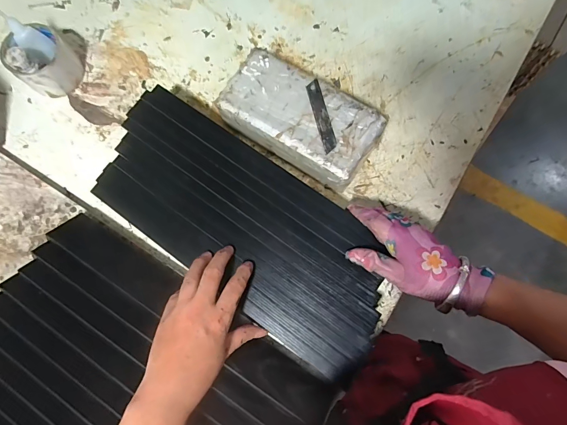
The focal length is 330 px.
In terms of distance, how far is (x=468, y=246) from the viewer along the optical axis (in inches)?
52.45

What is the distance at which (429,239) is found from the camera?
14.29 inches

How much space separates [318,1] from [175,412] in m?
0.60

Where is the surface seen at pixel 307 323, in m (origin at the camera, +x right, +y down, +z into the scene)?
(0.027, 0.129, 0.376)

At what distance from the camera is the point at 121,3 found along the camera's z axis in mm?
546

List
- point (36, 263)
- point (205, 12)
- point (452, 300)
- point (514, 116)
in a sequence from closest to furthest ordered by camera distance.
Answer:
point (452, 300) → point (36, 263) → point (205, 12) → point (514, 116)

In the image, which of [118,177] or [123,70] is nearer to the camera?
[118,177]

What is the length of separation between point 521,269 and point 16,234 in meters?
1.65

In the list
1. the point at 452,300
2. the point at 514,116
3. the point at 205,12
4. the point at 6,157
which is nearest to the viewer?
the point at 452,300

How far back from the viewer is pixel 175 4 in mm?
544

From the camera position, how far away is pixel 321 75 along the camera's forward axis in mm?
502

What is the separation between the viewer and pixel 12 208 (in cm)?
45.7

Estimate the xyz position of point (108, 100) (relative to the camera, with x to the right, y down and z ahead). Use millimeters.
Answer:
(-272, -175, 507)

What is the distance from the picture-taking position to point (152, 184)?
0.42m

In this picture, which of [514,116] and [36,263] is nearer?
[36,263]

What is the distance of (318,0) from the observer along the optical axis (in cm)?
53.3

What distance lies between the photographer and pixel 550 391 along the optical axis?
214 millimetres

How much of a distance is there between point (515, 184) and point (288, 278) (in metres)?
1.45

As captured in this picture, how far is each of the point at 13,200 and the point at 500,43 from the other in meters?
0.76

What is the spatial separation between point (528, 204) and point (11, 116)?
1.66 meters

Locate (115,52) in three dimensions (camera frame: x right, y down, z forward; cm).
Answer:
(-27.1, -25.8, 52.5)

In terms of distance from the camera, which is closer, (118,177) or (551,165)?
(118,177)

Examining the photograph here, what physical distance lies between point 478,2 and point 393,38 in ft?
0.51
